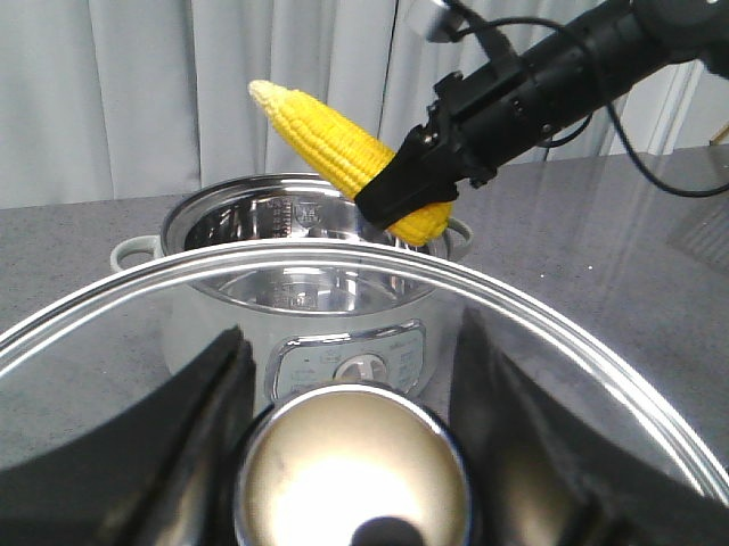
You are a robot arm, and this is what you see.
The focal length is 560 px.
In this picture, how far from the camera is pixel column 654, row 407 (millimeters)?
Looks like 171 millimeters.

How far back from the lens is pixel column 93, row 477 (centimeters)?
About 6.6 centimeters.

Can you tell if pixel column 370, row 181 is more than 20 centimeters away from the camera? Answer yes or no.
Yes.

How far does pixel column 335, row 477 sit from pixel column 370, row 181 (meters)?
Straight line: 0.320 meters.

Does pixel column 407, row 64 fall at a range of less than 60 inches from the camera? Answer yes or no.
Yes.

